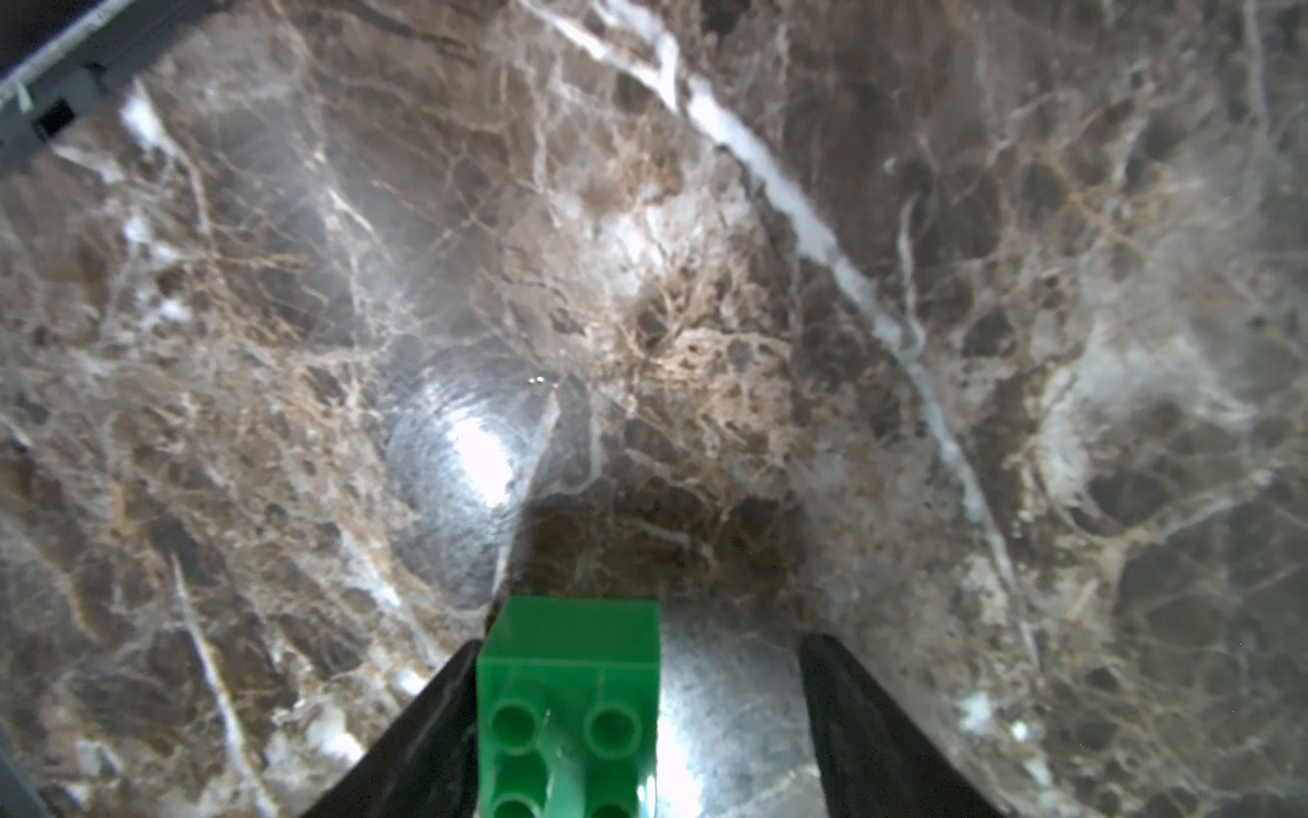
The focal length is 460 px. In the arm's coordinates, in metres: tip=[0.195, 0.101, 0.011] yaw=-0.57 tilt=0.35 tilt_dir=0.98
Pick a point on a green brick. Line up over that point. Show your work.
Green brick: at (566, 679)
Spot straight below the gripper: (642, 655)
Offset right in the picture ≈ -0.013 m
Offset up in the picture ≈ 0.009 m (measured parallel to the ground, though from here the point appears below the landing spot)
Picture right, in the arm's axes = (cos(yaw), sin(yaw)) = (cos(-0.57), sin(-0.57)) = (0.842, -0.540)
Picture up, in the arm's axes = (-sin(yaw), cos(yaw)) = (0.540, 0.842)
Move = offset right × picture right + offset up × picture up = -0.013 × (0.842, -0.540) + 0.009 × (0.540, 0.842) = (-0.006, 0.015) m
Goal = tip + move = (0.195, 0.101) + (-0.006, 0.015) = (0.189, 0.116) m
Length of the move = √((-0.006)² + 0.015²) = 0.016 m
Already lined up (within 0.02 m)? 0.016 < 0.02, so yes
